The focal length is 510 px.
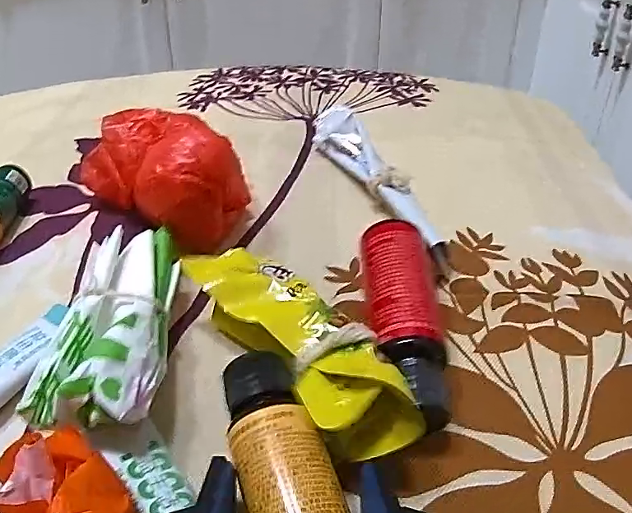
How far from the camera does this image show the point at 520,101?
12.97 inches

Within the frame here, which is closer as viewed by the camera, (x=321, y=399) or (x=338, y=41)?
(x=321, y=399)

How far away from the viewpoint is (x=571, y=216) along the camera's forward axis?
0.723 ft

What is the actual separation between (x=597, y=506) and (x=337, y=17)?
40.61 inches

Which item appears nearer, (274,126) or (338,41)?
(274,126)

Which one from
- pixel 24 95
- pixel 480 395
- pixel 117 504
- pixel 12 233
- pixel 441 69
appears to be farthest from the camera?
pixel 441 69

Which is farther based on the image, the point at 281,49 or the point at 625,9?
the point at 281,49

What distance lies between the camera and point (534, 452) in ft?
0.426

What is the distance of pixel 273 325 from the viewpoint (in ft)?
0.467

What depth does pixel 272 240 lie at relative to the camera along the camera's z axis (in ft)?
0.661

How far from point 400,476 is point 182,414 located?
0.065 meters

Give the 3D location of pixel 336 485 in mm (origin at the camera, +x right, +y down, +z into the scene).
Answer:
(5, 51, 105)

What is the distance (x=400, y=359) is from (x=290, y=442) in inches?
1.59

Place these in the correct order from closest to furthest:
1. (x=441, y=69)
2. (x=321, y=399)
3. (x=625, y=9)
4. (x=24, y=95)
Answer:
(x=321, y=399)
(x=24, y=95)
(x=625, y=9)
(x=441, y=69)

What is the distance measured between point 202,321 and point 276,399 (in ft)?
0.186

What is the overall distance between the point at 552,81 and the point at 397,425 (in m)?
1.030

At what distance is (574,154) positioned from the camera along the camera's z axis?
27.2 centimetres

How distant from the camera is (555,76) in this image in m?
0.913

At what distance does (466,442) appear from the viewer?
0.133 meters

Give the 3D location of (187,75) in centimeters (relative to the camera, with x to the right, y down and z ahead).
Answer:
(-9.4, -14.0, 35.9)

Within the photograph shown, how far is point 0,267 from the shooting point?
193mm

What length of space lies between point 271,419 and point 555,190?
0.642ft

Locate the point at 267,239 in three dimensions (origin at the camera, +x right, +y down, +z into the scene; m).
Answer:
(-0.019, -0.007, 0.202)
